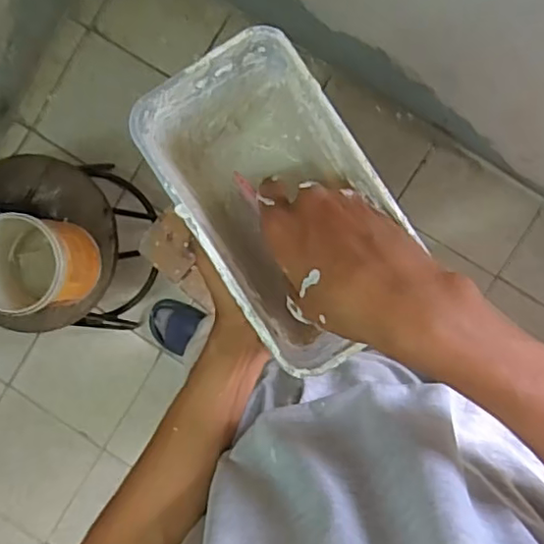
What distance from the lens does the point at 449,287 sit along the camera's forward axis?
0.999ft

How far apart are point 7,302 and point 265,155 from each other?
0.679 m

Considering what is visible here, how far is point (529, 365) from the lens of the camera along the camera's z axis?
11.71 inches

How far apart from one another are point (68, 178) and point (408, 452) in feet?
3.057

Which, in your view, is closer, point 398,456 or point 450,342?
point 450,342

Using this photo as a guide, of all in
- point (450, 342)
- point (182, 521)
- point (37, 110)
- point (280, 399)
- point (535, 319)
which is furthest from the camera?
point (37, 110)

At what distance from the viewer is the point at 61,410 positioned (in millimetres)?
1588

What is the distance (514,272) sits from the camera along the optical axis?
1534 mm

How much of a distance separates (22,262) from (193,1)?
83.5cm

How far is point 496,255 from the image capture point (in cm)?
153.8

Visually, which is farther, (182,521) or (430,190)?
(430,190)

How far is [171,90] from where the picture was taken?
1.226 feet

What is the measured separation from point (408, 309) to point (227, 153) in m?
0.247

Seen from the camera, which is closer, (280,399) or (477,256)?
(280,399)

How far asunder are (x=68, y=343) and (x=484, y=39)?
1.188 metres

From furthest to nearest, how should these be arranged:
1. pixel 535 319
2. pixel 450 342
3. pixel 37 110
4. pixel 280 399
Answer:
pixel 37 110
pixel 535 319
pixel 280 399
pixel 450 342

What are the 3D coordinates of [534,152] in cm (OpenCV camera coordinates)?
(54.7, -24.8, 125.6)

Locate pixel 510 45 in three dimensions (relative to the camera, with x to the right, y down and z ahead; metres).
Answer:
(0.366, -0.348, 0.928)

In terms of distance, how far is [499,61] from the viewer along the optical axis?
99.4cm

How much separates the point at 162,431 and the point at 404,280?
0.233 m

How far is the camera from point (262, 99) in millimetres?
453

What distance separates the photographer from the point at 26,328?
1122 mm

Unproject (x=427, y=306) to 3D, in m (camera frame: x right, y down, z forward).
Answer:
(0.078, 0.017, 0.300)
